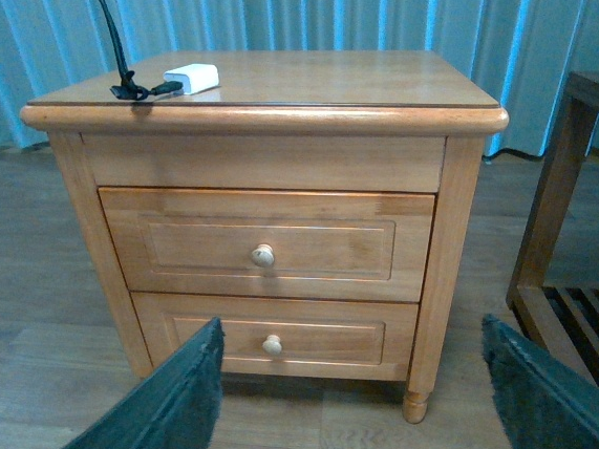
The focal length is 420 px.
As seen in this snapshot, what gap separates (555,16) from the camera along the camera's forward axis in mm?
1290

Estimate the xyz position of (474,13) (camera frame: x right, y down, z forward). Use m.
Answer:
(0.574, -0.693, 1.354)

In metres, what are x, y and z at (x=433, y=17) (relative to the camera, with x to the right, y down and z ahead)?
(0.446, -0.689, 1.379)

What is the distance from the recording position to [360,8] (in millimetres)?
1381

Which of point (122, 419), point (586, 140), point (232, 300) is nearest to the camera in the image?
point (122, 419)

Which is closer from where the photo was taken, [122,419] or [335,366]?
[122,419]

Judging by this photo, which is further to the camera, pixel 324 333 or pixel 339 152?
pixel 324 333

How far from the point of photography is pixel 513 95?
1.464m

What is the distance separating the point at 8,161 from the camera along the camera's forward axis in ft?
5.596

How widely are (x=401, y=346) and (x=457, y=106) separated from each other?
0.332m

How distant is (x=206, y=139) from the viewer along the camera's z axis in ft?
1.413

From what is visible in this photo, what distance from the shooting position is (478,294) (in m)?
0.904

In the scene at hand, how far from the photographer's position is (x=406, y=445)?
614 millimetres

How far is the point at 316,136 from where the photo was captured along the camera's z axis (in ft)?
1.368

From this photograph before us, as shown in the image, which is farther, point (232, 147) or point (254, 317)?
point (254, 317)

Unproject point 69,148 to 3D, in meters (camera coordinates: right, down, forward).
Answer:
(-0.245, -0.081, 0.452)

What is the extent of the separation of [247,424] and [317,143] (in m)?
0.473

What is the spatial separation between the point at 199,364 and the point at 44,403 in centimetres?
79.5

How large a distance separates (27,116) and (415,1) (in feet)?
4.259

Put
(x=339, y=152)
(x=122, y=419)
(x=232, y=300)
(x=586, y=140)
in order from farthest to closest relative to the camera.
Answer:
(x=586, y=140) > (x=232, y=300) > (x=339, y=152) > (x=122, y=419)

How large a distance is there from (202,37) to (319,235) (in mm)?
1263

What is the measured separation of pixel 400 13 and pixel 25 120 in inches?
50.53

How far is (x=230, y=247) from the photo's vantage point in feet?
1.660
